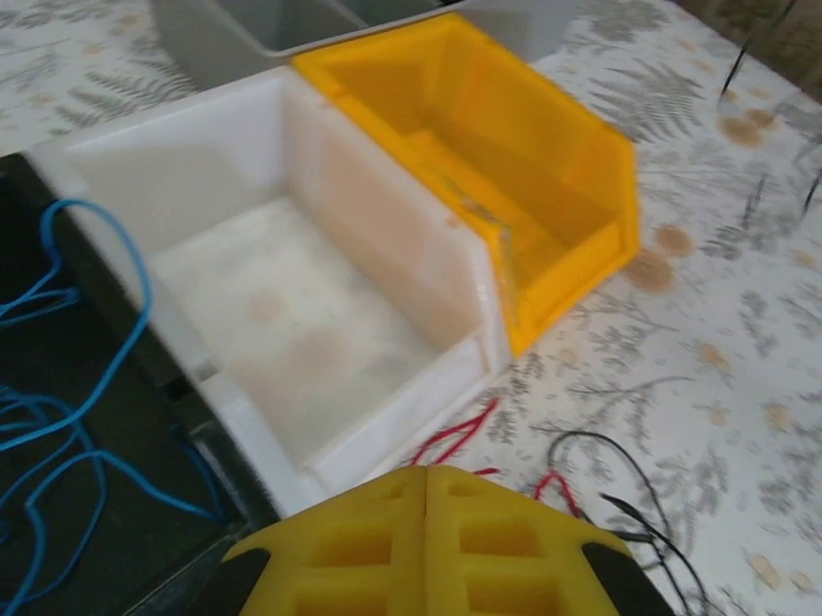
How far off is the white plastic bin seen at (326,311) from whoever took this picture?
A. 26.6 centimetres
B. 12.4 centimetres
A.
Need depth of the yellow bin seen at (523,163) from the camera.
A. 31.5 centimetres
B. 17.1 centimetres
A.
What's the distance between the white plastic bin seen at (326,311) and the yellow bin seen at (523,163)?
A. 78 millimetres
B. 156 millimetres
B.
